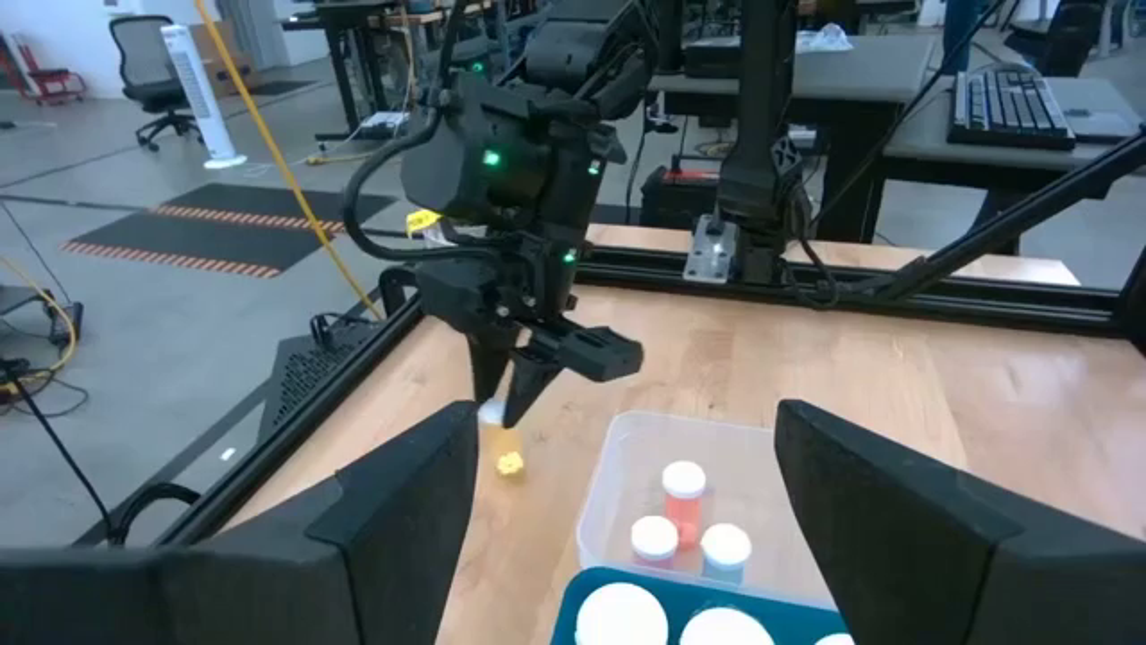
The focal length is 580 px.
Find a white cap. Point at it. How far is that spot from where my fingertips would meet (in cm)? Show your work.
Where the fingertips would meet: pixel (631, 429), depth ≈ 11.0 cm
White cap: pixel (622, 619), depth ≈ 28.5 cm
Ahead = object depth - fingertip depth = 28.5 - 11.0 = 17.5 cm
Right of the fingertips ≈ 1.2 cm
Down from the fingertips ≈ 12.5 cm
Straight-line distance = √(ahead² + right² + down²) = √(17.5² + 1.2² + 12.5²) = 21.5 cm
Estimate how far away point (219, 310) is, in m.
2.417
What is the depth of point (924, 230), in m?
2.402
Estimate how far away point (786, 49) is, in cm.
51.4
